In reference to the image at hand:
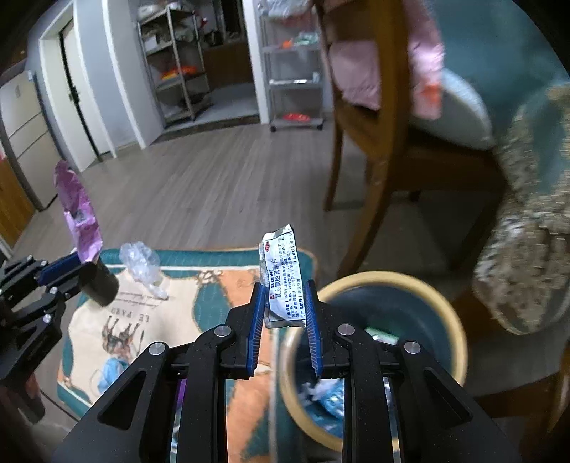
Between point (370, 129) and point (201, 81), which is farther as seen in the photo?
point (201, 81)

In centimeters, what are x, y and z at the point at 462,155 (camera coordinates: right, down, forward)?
(28.6, -12.9, 25.1)

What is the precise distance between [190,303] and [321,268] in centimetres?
39.8

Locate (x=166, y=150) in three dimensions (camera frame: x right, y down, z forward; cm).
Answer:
(-88.9, -63.8, 137.9)

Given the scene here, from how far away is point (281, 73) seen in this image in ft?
3.747

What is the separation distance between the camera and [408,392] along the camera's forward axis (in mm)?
47

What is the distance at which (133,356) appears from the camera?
0.264m

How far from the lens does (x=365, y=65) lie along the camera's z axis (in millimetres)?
235

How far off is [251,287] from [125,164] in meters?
1.782

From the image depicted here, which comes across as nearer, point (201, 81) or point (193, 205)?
point (193, 205)

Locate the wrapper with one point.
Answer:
(77, 214)

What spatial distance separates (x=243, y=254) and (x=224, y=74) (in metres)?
3.311

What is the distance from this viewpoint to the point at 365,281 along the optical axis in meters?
0.298

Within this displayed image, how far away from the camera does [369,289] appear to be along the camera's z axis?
1.000 ft

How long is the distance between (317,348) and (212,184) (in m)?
1.006

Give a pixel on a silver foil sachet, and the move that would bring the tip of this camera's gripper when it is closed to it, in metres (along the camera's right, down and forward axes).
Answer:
(283,274), offset (-0.002, -0.013, -0.001)

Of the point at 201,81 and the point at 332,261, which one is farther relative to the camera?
the point at 201,81

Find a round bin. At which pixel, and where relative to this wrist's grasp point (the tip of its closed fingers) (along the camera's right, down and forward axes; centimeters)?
(374, 276), offset (12.9, 2.4, 16.9)

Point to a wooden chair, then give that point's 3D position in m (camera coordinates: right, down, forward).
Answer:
[377,201], at (0.154, -0.058, 0.342)

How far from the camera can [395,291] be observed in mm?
299

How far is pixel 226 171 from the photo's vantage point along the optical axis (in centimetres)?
102.6
